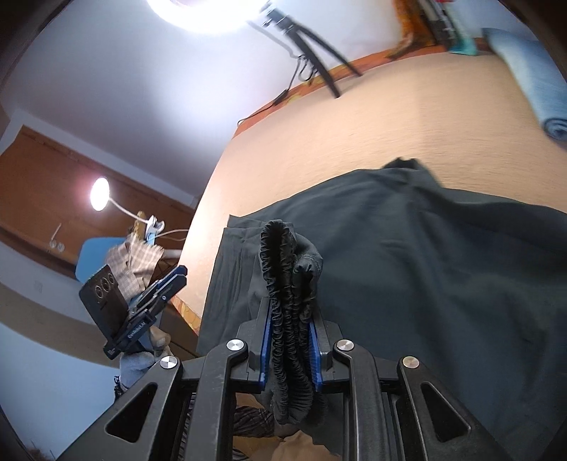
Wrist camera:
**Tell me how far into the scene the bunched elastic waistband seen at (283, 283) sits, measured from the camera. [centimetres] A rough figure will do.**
about 10 centimetres

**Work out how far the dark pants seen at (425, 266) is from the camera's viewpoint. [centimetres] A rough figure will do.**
about 13 centimetres

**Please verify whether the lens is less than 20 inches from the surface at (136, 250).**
no

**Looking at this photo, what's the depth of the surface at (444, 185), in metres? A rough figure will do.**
about 0.16 metres

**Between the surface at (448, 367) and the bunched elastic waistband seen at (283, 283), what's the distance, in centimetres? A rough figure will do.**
about 13 centimetres

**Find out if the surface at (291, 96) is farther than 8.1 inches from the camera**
yes

